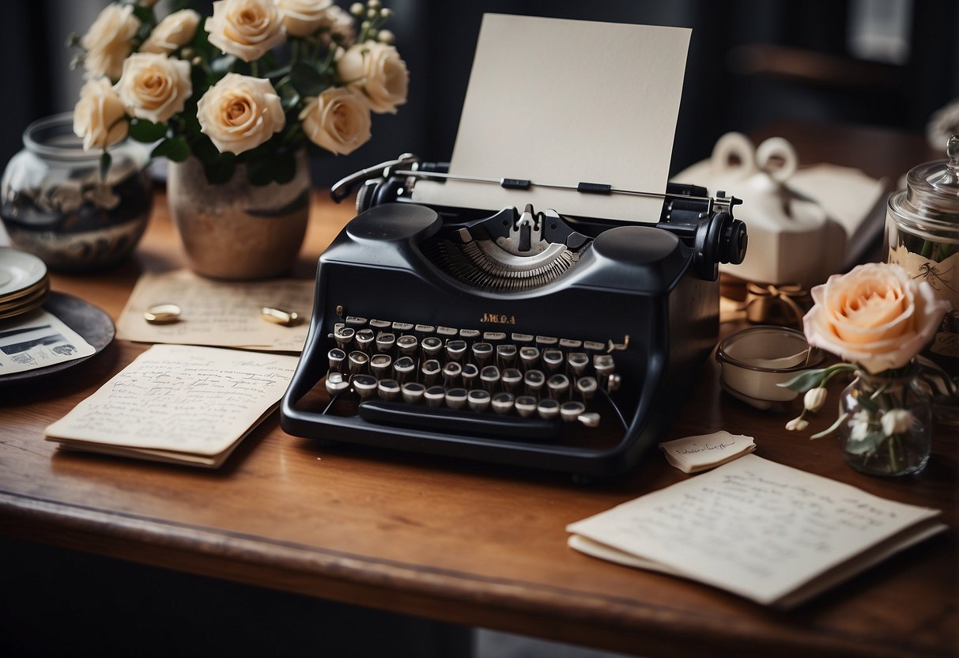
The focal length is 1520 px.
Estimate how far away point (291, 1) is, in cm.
136.0
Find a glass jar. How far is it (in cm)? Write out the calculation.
Pixel: (887, 423)
Endpoints: (881, 474), (892, 372)
Size in pixels = sqrt((892 - 881)^2 + (474 - 372)^2) = 103 px
Actual size: about 7.5 cm
Distance from the camera = focal length * actual size / size in pixels = 1520 * 7.5 / 103 = 110.7 cm
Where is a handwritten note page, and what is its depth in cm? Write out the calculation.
Pixel: (757, 530)
Endpoints: (567, 530), (944, 527)
Size in pixels = sqrt((944 - 567)^2 + (530 - 527)^2) = 377 px
Actual size: about 25.7 cm
Distance from the camera = focal length * actual size / size in pixels = 1520 * 25.7 / 377 = 103.6 cm
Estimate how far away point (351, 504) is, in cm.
108.8
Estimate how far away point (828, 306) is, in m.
1.087
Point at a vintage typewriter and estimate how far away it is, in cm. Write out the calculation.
Pixel: (511, 323)
Endpoints: (307, 342), (715, 308)
Size in pixels = sqrt((715 - 307)^2 + (342 - 308)^2) = 409 px
Actual size: about 31.2 cm
Distance from the camera = focal length * actual size / size in pixels = 1520 * 31.2 / 409 = 116.0 cm
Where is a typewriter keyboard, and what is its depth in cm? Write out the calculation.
Pixel: (469, 377)
Endpoints: (331, 365), (618, 386)
Size in pixels = sqrt((618 - 331)^2 + (386 - 365)^2) = 288 px
Actual size: about 21.8 cm
Distance from the camera = focal length * actual size / size in pixels = 1520 * 21.8 / 288 = 115.1 cm
